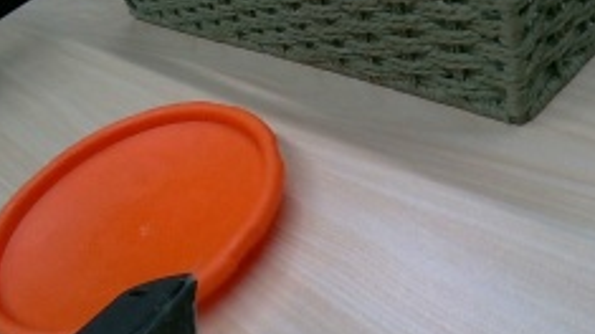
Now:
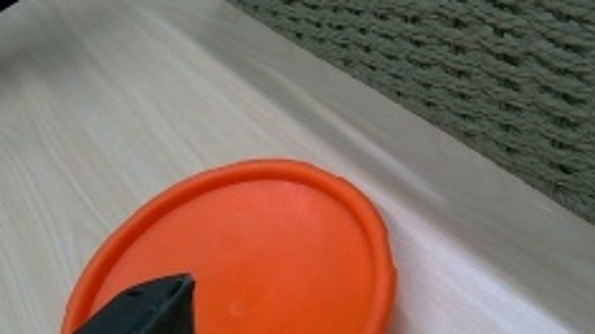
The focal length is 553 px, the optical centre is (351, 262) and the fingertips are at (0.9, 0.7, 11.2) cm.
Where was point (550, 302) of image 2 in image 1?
[420, 166]
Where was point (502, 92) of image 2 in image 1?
[354, 1]
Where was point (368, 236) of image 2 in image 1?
[256, 142]
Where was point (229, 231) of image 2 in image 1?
[133, 173]
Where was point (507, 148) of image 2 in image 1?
[372, 58]
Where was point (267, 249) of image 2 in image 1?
[169, 178]
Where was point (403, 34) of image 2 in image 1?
out of view
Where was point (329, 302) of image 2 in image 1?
[226, 203]
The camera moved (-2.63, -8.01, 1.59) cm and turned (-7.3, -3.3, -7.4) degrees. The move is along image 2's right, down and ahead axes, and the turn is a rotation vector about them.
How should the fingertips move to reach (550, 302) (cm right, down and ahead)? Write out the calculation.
Same point in image 1: (420, 166)
Lens distortion: small
With the camera's turn undone = (420, 166) rotated by (7.3, 3.3, 7.4) degrees = (472, 103)
Shift in y = 103 - 302 = -199 px
Pixels from centre = 103 - 262 = -159 px
Depth = (focal length * move down - pixels from centre * move ahead) / shift = (553 * (-8.01) - (-159) * 1.59) / (-199) = (-4429.53 - (-252.81)) / (-199) = -4176.72 / (-199) = 21.0 cm
Right of the camera = (x - centre x) * depth / focal length = (550 - 351) * 21.0 / 553 = 7.6 cm
Down from the camera = (y - centre y) * depth / focal length = (302 - 262) * 21.0 / 553 = 1.5 cm
Offset = (right, down, depth) - fingertips = (7.6, 1.5, 21.0) - (0.9, 0.7, 11.2) = (6.7, 0.8, 9.8) cm
Between the fingers? no
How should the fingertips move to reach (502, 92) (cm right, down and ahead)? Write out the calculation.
Same point in image 1: (354, 1)
Lens distortion: small
With the camera's turn undone = (354, 1) rotated by (7.3, 3.3, 7.4) degrees = (428, -87)
Shift in y = -87 - 92 = -179 px
Pixels from centre = -87 - 262 = -349 px
Depth = (focal length * move down - pixels from centre * move ahead) / shift = (553 * (-8.01) - (-349) * 1.59) / (-179) = (-4429.53 - (-554.91)) / (-179) = -3874.62 / (-179) = 21.6 cm
Right of the camera = (x - centre x) * depth / focal length = (502 - 351) * 21.6 / 553 = 5.9 cm
Down from the camera = (y - centre y) * depth / focal length = (92 - 262) * 21.6 / 553 = -6.6 cm
Offset = (right, down, depth) - fingertips = (5.9, -6.6, 21.6) - (0.9, 0.7, 11.2) = (5.0, -7.3, 10.4) cm
Between the fingers? no
